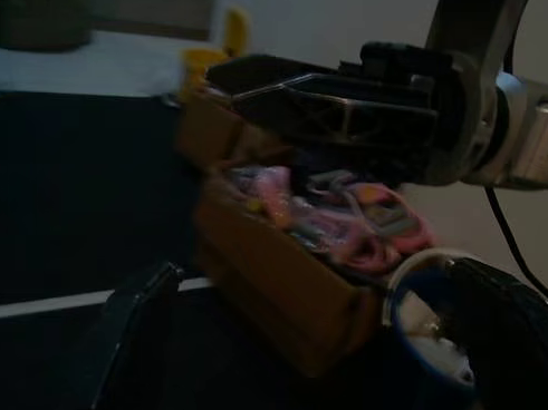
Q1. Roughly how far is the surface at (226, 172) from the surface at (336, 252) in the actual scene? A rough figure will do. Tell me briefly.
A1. My estimate is 30cm.

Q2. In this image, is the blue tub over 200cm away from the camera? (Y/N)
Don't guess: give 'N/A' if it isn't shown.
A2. N

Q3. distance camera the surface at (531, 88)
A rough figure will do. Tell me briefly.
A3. Depth: 23cm.

